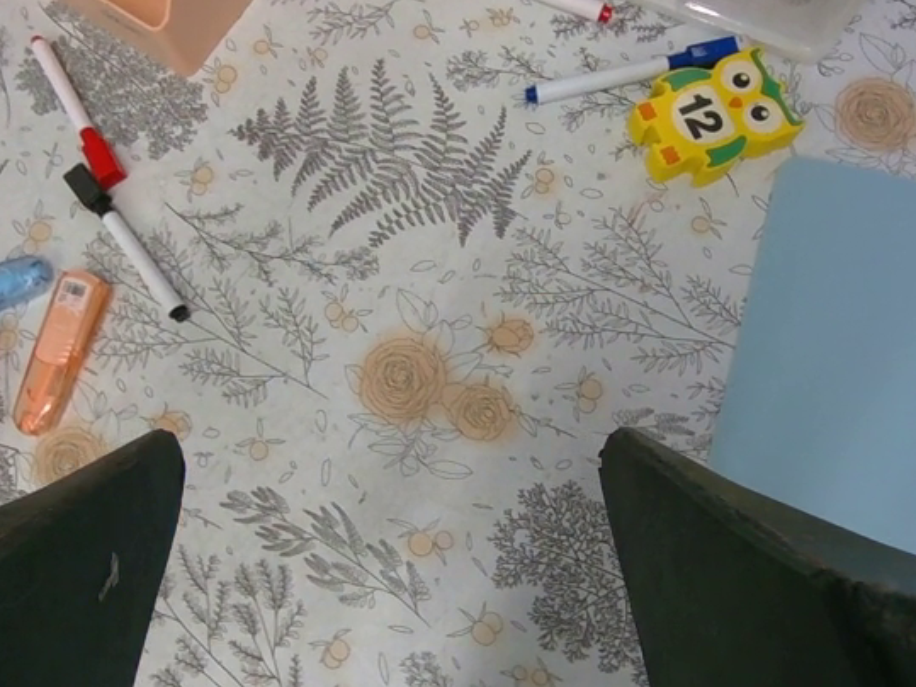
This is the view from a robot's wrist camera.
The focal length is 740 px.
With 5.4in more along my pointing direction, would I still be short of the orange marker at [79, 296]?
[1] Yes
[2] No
1
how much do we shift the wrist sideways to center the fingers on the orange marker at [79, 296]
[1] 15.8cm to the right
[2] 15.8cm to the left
2
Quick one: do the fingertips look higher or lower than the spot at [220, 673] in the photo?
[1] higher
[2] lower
1
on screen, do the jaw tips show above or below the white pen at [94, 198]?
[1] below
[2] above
1
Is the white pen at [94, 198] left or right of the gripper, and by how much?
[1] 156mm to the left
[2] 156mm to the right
1
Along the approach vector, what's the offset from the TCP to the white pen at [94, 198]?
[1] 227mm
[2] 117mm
1
